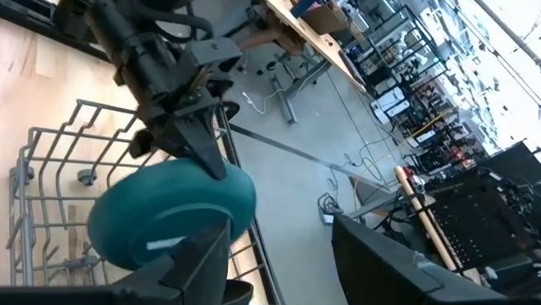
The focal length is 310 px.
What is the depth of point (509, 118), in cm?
439.4
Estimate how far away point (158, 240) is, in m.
0.313
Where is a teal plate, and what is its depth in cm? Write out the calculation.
Location: (172, 216)
Endpoints: (88, 233), (253, 186)
Size in the image = sqrt((253 - 88)^2 + (233 - 186)^2) = 172 px
True size: about 17.4 cm
Distance from the camera = focal length * true size / size in the image = 310 * 17.4 / 172 = 31.4 cm
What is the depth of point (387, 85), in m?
5.113
